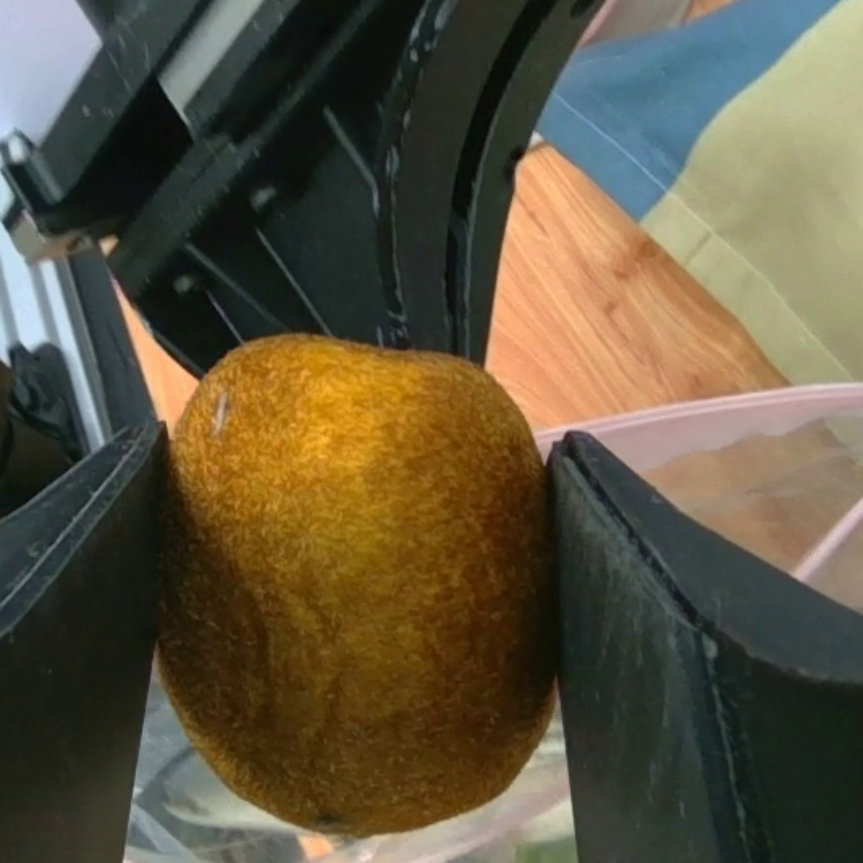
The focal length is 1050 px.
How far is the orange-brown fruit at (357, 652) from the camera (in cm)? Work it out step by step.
Actual size ≈ 5.9 cm
Edges: (348, 837), (372, 347)
Size in pixels = √((372 − 348)² + (837 − 347)²) = 491 px
Distance = focal length × actual size / size in pixels = 1050 × 5.9 / 491 = 12.6 cm
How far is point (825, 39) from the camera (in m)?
0.400
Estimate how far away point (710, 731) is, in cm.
7.4
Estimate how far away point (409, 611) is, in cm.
12.1
